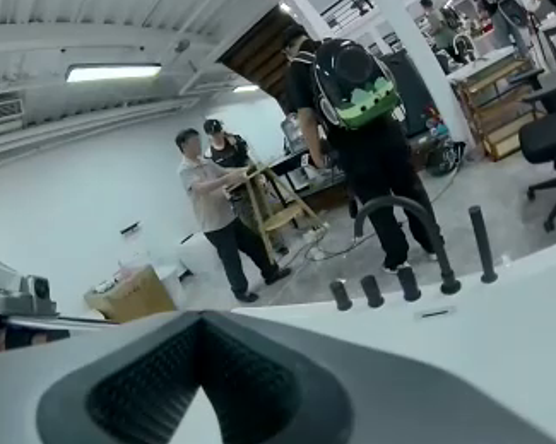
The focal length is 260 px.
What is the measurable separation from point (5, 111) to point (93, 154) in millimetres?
1321

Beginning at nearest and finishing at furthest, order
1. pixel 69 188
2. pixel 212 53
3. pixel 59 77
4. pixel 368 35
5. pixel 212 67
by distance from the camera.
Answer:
1. pixel 59 77
2. pixel 69 188
3. pixel 212 53
4. pixel 212 67
5. pixel 368 35

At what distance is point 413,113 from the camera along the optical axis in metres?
2.858

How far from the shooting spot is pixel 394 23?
2.198 m

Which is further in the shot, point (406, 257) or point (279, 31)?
point (279, 31)

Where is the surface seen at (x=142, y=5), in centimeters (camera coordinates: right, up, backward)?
(-108.3, 193.7, -159.1)

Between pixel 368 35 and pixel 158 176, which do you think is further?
pixel 368 35

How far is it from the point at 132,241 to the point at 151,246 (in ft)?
0.892

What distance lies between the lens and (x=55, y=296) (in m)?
2.012

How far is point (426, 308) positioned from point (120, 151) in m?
3.581

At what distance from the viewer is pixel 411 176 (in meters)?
1.404

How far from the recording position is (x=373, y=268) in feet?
5.941

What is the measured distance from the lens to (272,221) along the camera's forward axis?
7.127 ft

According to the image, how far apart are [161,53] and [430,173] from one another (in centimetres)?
318.6

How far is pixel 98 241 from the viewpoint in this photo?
251.9cm

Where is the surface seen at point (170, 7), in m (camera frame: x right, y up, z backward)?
(-0.924, 2.103, -1.845)

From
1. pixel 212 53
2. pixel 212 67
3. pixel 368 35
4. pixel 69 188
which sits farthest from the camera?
pixel 368 35

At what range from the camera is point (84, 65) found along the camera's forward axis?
1459 millimetres

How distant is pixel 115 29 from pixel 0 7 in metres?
1.045

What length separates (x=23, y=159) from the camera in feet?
6.172

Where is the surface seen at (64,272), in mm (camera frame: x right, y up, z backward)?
(-2219, -630, -2140)

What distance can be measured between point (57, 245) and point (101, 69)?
1.938 metres

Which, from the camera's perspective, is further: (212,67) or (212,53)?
(212,67)
